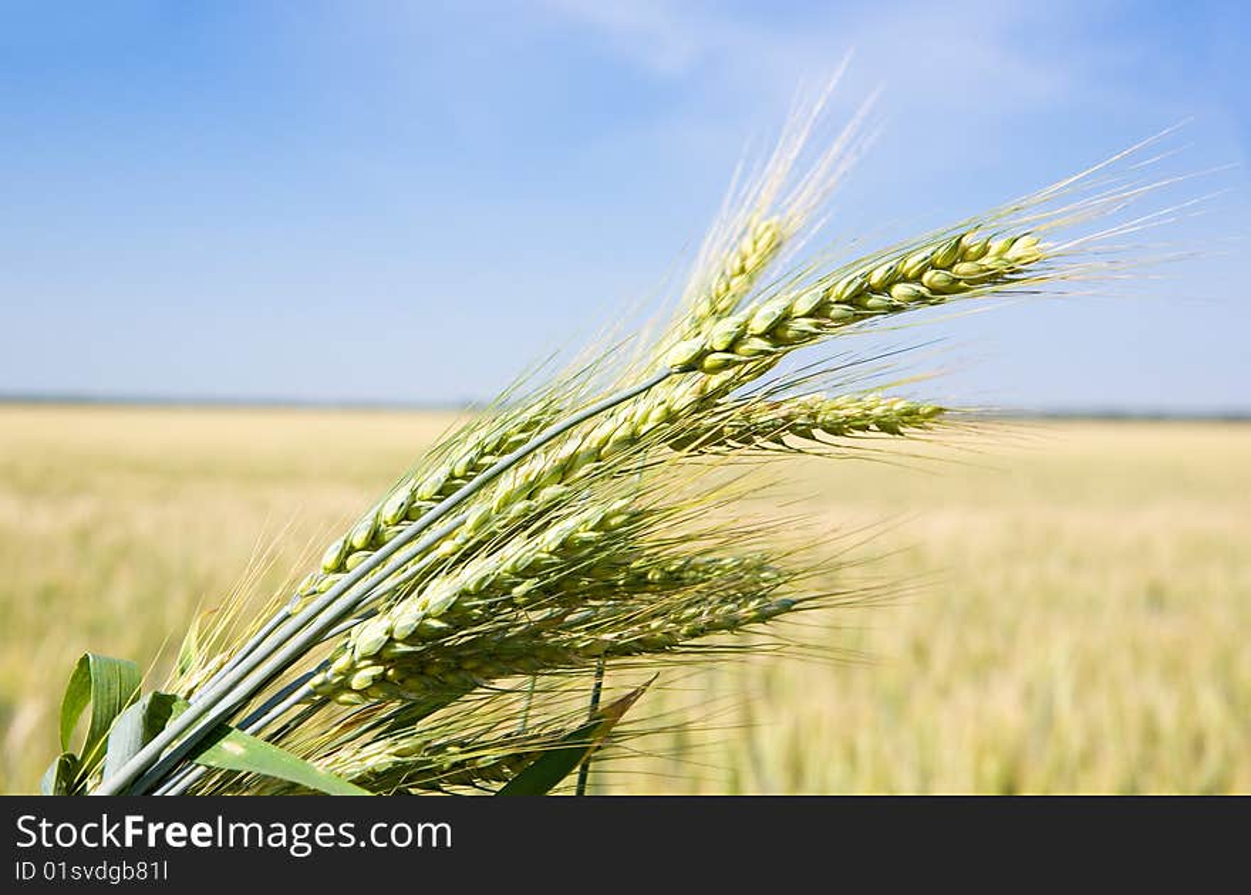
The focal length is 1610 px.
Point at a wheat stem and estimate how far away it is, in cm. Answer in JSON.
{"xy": [330, 611], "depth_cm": 37.8}
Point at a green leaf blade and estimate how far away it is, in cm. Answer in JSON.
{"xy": [270, 763], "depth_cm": 37.1}
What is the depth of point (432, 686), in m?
0.401
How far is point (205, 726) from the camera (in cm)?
37.9
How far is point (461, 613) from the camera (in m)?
0.388
